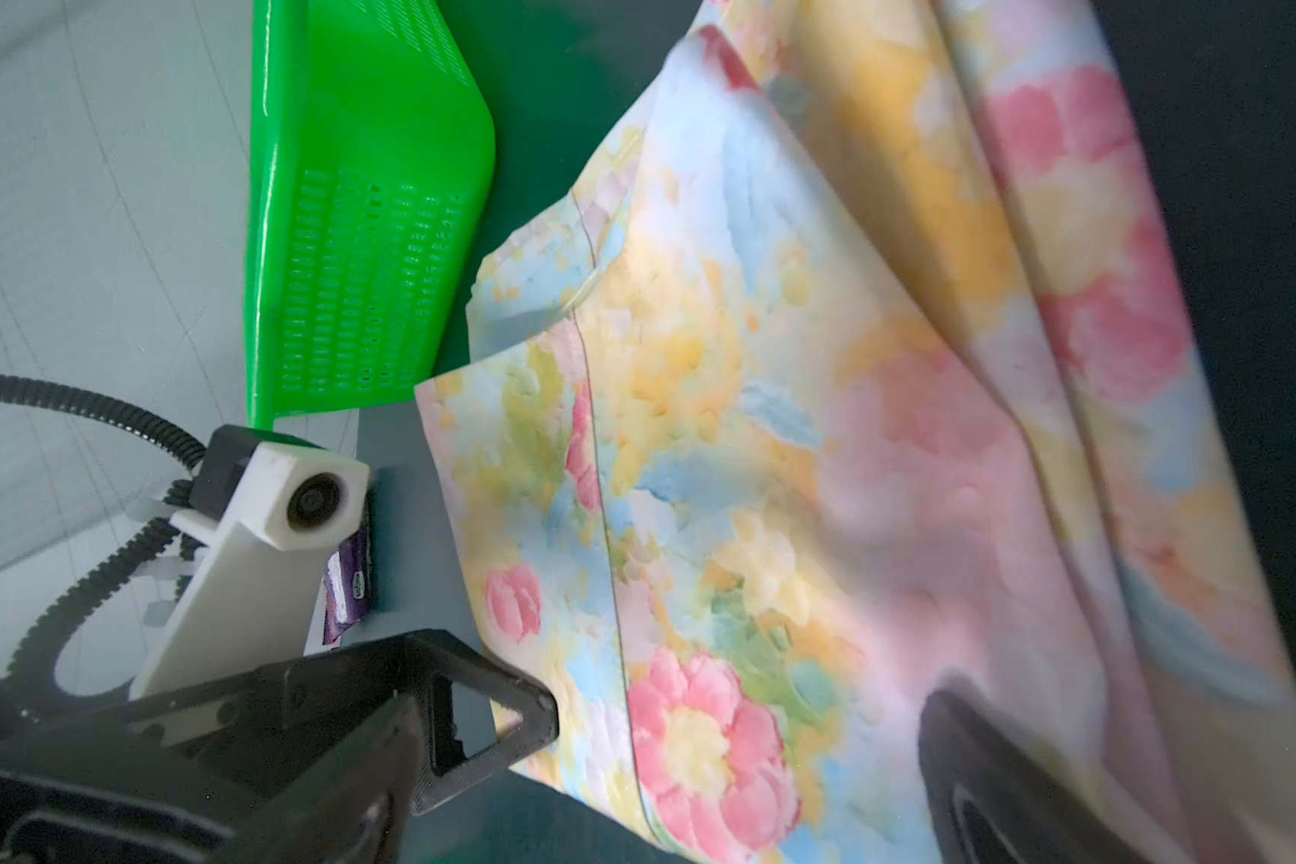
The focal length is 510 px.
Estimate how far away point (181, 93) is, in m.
0.464
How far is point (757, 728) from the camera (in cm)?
12.1
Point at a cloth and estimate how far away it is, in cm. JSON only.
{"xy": [822, 435], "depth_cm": 10.4}
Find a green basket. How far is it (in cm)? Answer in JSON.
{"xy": [370, 114], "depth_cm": 22.2}
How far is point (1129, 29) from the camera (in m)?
0.083
